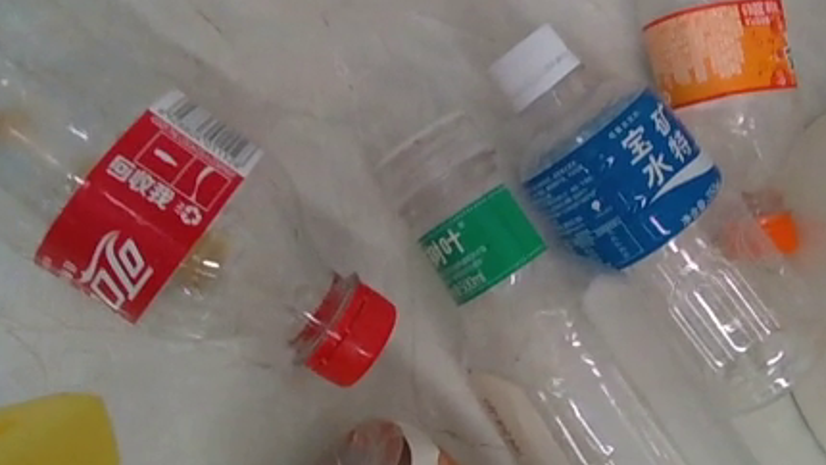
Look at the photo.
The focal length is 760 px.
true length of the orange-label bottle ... 5.9 cm
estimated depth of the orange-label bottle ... 32.2 cm
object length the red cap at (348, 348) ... 2.9 cm
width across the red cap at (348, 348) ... 1.7 cm
